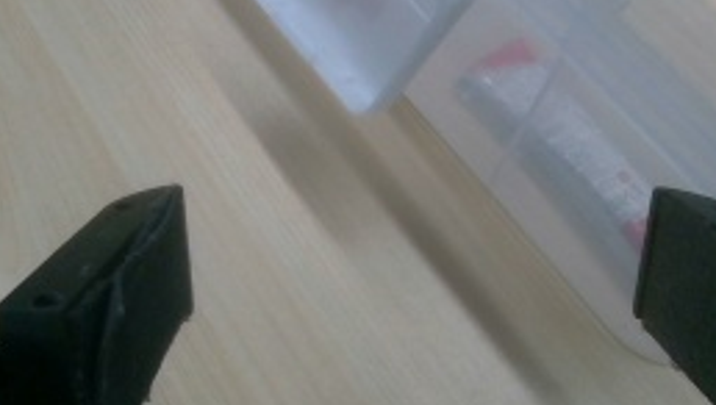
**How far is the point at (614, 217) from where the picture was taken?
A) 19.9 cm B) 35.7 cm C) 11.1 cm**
A

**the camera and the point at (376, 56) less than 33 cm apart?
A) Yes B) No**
A

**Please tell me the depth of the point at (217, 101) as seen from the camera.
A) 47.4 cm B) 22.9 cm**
B

